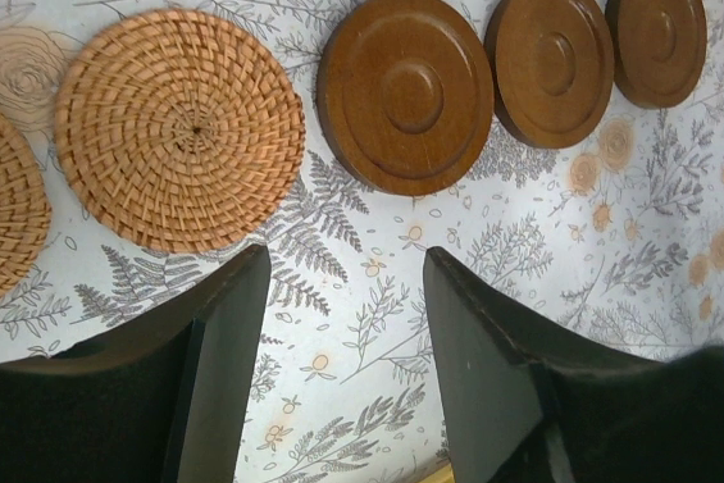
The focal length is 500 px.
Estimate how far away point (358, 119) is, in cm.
25.5
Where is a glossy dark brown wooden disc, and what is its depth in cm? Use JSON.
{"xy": [403, 78], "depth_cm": 27.0}
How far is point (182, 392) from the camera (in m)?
0.08
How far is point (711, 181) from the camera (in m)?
0.43
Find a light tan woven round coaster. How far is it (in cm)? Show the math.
Location: (181, 123)
Edges: (90, 42), (266, 218)
Apparent size = √((266 - 90)² + (218 - 42)²) = 249 px
Real size ≈ 10.5 cm
Depth = focal length × real size / apparent size = 500 × 10.5 / 249 = 21.1 cm
